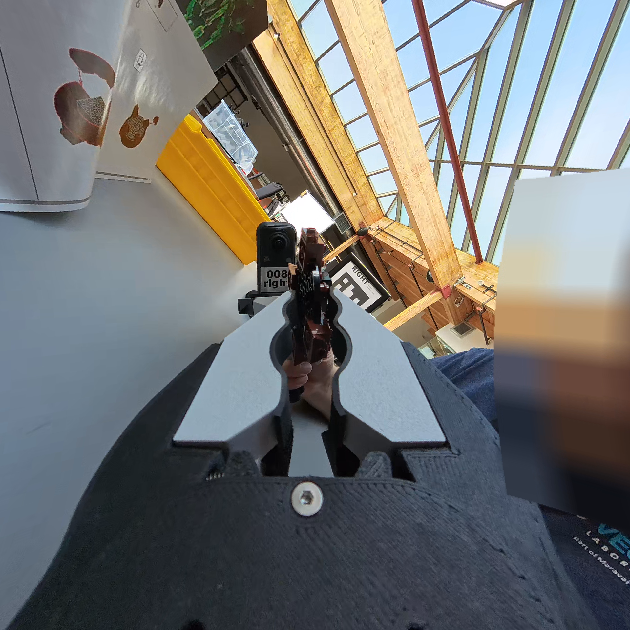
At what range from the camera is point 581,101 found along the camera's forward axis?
409.5 cm

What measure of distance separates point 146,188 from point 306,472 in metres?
0.430

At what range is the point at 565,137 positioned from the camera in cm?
438.9

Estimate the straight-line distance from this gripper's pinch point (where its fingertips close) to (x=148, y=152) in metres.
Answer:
0.362

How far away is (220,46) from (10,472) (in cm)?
43.9

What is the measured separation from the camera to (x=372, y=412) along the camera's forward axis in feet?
0.230

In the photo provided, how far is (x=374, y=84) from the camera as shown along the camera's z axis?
3.766 metres

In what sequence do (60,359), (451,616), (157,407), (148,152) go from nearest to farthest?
(451,616), (157,407), (60,359), (148,152)

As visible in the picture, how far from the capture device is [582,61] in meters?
4.006

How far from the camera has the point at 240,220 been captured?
1.820ft

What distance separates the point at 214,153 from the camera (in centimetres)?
48.5

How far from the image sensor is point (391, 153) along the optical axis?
4.295 m

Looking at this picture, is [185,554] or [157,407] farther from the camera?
[157,407]

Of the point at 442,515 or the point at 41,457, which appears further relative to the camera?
the point at 41,457

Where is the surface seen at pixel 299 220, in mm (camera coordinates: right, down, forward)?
(-248, -1539, 4298)

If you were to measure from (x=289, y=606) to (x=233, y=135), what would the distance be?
2196 millimetres

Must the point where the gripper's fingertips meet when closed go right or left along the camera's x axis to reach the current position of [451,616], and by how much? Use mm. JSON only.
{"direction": "right", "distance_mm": 20}

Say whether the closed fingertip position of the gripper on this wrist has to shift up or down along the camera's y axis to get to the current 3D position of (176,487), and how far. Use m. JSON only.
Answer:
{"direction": "down", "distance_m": 0.051}

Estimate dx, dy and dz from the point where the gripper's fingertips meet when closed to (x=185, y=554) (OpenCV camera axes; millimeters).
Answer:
(-21, 54, -109)

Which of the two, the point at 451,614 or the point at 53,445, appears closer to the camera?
the point at 451,614

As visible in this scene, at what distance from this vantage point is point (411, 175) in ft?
14.944

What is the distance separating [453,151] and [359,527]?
5829mm

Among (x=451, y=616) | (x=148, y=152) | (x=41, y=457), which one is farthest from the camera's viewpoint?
(x=148, y=152)

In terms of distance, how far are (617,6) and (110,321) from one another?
22.005 feet

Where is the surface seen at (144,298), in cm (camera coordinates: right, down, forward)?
(-14.4, -1.4, 22.4)

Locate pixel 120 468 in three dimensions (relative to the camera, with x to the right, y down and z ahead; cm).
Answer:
(-4.3, 3.4, 5.9)

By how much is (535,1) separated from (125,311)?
7621mm
